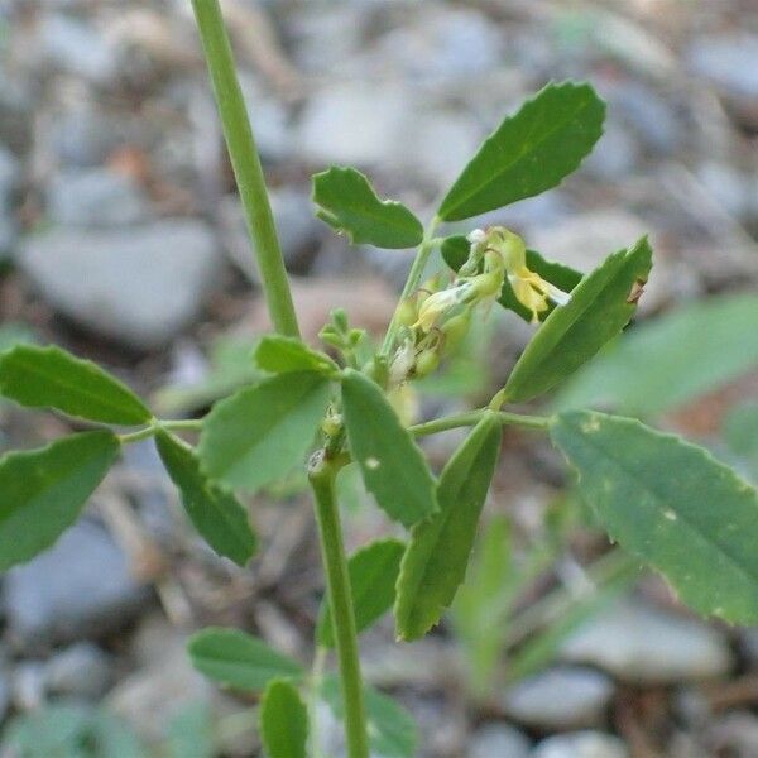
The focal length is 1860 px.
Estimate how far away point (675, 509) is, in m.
0.15
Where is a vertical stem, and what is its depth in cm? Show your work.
Position in the image: (339, 600)
Opposite edges: (318, 451), (361, 757)
Span in pixels = sqrt((361 - 318)**2 + (757 - 451)**2) = 309 px
True span ~ 2.8 cm
Distance from the camera = focal length * true span / span in pixels = 1860 * 2.8 / 309 = 16.9 cm
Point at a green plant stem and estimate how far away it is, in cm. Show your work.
Position in the image: (411, 283)
Opposite edges: (383, 354), (436, 216)
Span in pixels = sqrt((436 - 383)**2 + (354 - 216)**2) = 148 px
True span ~ 1.3 cm
Distance from the camera = focal length * true span / span in pixels = 1860 * 1.3 / 148 = 16.3 cm
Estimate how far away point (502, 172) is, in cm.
16.6
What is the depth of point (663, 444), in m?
0.15
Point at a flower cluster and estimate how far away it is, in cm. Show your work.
Position in the image: (463, 297)
Opposite edges: (389, 372), (526, 254)
Span in pixels = sqrt((526 - 389)**2 + (372 - 254)**2) = 181 px
True span ~ 1.5 cm
Distance from the camera = focal length * true span / span in pixels = 1860 * 1.5 / 181 = 15.4 cm
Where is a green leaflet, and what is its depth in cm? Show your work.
Position in the image: (447, 533)
Opposite edges: (407, 639), (493, 415)
Span in pixels = sqrt((493 - 407)**2 + (639 - 415)**2) = 240 px
True span ~ 2.0 cm
Distance from the camera = focal length * true span / span in pixels = 1860 * 2.0 / 240 = 15.5 cm
